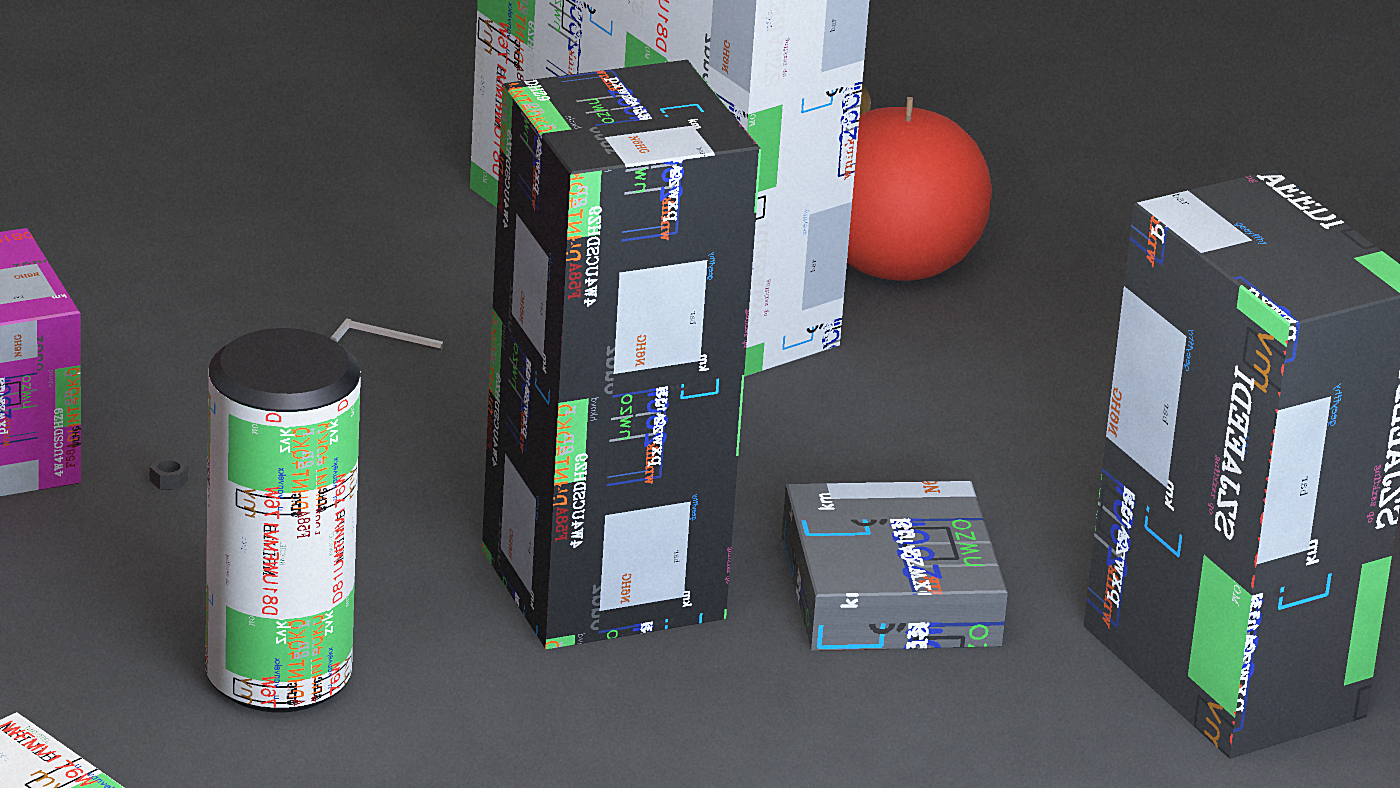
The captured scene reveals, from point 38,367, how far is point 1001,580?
0.371m

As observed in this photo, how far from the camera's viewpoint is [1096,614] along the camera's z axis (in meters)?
1.874

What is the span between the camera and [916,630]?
186.0 centimetres

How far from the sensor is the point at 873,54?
227.9 centimetres

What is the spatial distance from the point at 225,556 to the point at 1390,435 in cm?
41.4

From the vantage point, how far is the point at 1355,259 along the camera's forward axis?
1764 mm

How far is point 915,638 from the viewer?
186.2 cm

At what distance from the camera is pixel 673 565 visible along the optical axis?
1852 millimetres

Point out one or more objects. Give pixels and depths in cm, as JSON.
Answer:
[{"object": "box", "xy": [618, 350], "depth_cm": 179.3}]

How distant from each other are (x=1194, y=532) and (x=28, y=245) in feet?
1.529

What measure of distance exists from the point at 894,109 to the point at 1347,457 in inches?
14.89

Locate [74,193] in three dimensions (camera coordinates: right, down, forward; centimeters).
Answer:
(-26.5, -8.5, 212.4)

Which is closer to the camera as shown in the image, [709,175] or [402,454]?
[709,175]

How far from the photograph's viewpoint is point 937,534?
1.887 m

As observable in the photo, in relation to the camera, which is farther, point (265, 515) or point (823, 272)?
point (823, 272)

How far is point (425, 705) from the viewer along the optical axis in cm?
181.5

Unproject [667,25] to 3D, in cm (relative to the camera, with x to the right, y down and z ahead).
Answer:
(-1.3, -14.6, 198.9)
